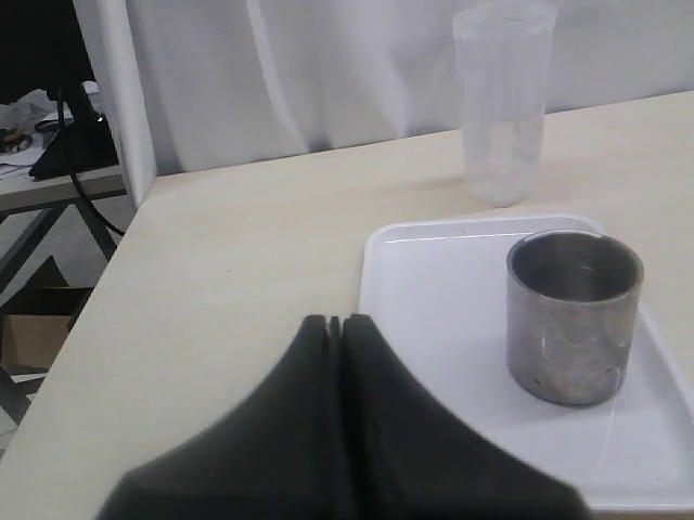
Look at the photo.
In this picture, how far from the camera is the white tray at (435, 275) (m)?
About 0.430 m.
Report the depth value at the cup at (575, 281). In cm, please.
Estimated at 32.5 cm.
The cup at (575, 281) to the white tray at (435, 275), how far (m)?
Somewhere around 0.124 m.
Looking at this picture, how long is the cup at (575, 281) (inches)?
About 3.9 in, I think.
